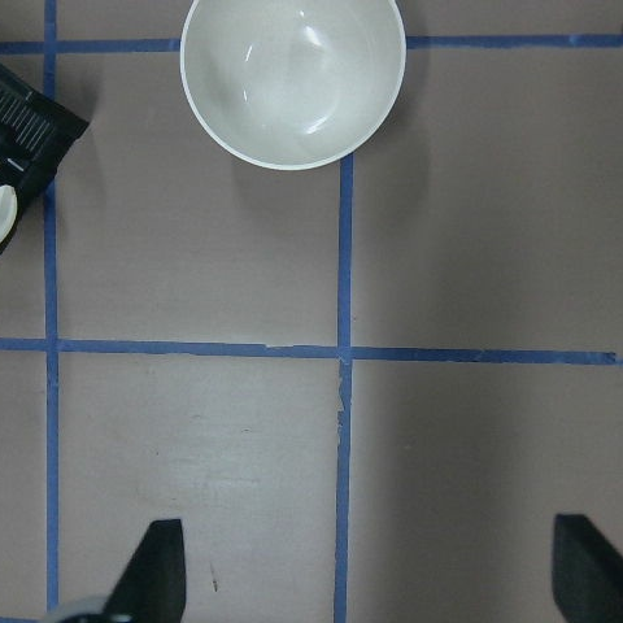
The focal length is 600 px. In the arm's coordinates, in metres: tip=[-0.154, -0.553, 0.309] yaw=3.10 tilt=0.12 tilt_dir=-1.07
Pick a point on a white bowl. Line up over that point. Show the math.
White bowl: at (292, 81)
Where the gripper would land: (362, 383)
Offset right in the image ≈ -0.049 m
Offset up in the image ≈ 0.232 m
Image right, in the arm's axes = (cos(yaw), sin(yaw)) = (cos(3.10), sin(3.10)) = (-0.999, 0.042)
Image up, in the arm's axes = (-sin(yaw), cos(yaw)) = (-0.042, -0.999)
Move = offset right × image right + offset up × image up = -0.049 × (-0.999, 0.042) + 0.232 × (-0.042, -0.999) = (0.039, -0.234) m
New position = tip + move = (-0.154, -0.553) + (0.039, -0.234) = (-0.115, -0.787) m
Distance to move = √(0.039² + (-0.234)²) = 0.237 m
Lined up to begin with (within 0.02 m)? 0.237 ≥ 0.02, so no
